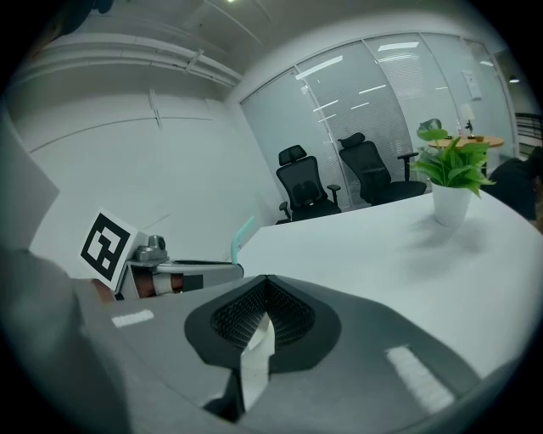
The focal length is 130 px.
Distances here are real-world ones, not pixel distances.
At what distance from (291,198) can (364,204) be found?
1.182 metres

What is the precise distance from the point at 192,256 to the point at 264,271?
109.7 cm

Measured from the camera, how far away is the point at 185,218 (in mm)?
1123

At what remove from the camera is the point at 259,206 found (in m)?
2.107

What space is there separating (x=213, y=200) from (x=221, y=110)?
1675 millimetres

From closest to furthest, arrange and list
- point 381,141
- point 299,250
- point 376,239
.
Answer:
point 376,239 → point 299,250 → point 381,141

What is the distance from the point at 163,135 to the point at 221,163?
2.648ft

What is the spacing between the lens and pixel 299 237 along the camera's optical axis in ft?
1.331

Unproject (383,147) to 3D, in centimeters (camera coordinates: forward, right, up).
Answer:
(124.7, 146.6, 86.7)

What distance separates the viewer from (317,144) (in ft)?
5.382

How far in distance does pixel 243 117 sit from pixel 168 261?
2.485 metres

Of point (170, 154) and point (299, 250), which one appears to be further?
point (170, 154)

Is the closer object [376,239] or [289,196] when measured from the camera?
[376,239]

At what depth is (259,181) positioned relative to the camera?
7.380ft

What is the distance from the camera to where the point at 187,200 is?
3.862 ft

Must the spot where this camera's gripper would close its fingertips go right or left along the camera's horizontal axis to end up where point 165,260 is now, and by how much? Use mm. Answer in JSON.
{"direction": "left", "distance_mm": 137}

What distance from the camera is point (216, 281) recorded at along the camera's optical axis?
0.434 ft

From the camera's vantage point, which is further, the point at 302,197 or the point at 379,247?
the point at 302,197

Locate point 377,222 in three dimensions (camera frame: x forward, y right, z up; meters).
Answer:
(0.288, 0.290, -0.023)

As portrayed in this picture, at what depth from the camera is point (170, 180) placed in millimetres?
1056

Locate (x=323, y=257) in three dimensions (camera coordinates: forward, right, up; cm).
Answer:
(28.4, 12.5, -10.3)

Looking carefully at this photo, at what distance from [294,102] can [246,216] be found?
1.796 metres

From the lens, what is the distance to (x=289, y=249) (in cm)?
37.2

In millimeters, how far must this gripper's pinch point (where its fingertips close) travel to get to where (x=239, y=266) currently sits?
67

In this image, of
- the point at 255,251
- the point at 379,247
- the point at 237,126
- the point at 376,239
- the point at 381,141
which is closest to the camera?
the point at 379,247

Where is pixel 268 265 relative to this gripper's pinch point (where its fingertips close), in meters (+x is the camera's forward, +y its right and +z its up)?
(0.237, 0.001, -0.091)

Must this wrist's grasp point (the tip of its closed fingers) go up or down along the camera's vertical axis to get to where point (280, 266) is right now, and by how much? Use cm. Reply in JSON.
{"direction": "down", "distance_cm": 8.4}
